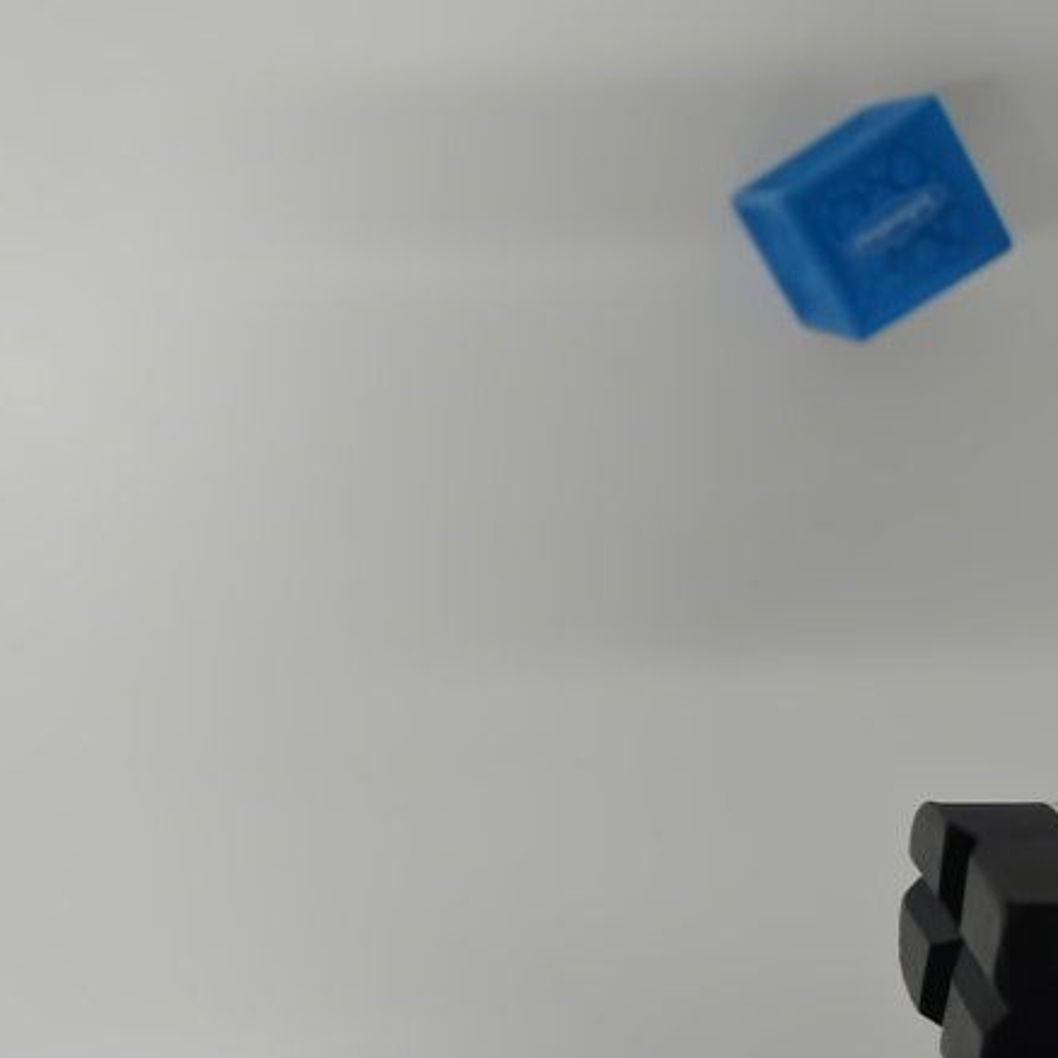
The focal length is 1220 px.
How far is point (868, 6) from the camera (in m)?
0.407
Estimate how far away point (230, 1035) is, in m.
0.486
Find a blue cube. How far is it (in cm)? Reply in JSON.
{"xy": [873, 216], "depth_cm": 37.4}
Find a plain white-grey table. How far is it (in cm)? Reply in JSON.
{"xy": [262, 407], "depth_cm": 42.9}
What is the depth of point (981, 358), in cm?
43.6
